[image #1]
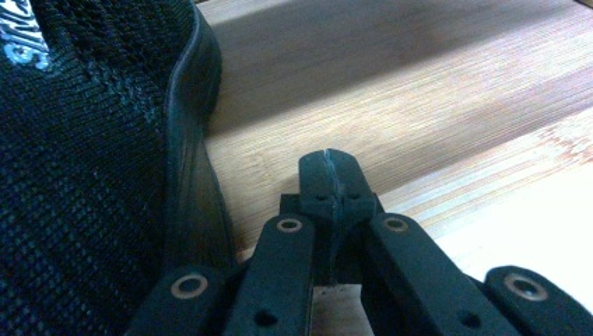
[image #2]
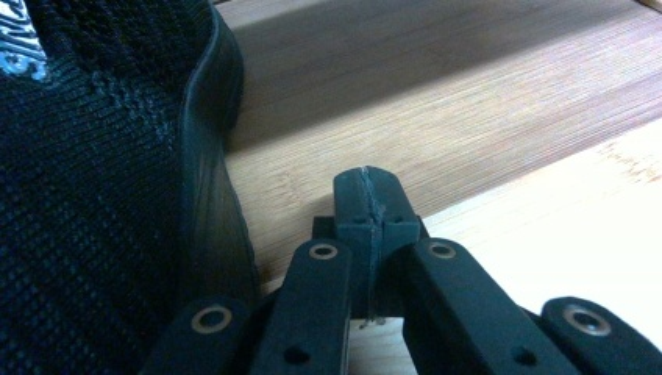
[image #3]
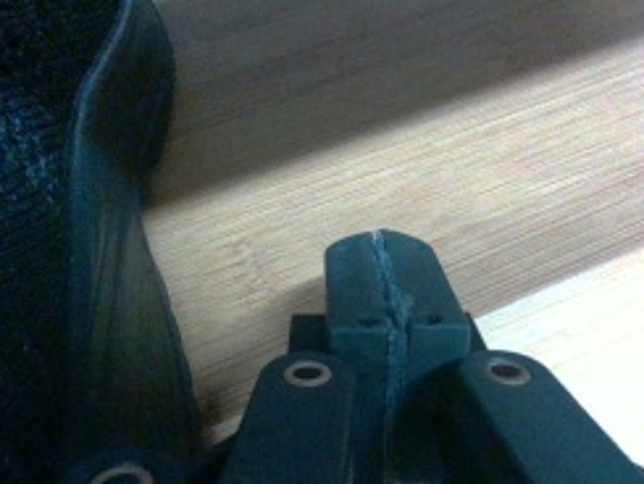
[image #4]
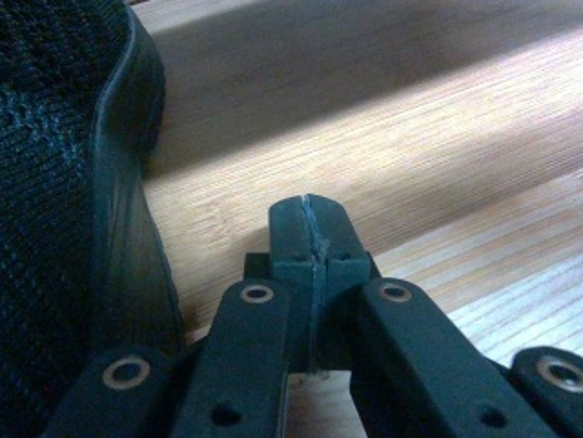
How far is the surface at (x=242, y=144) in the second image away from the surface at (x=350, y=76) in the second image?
6.0 centimetres.

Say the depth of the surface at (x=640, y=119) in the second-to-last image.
14.1 centimetres.

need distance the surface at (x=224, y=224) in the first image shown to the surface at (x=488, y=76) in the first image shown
13.8 centimetres.

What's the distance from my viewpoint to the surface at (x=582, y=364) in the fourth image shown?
5.8 centimetres.

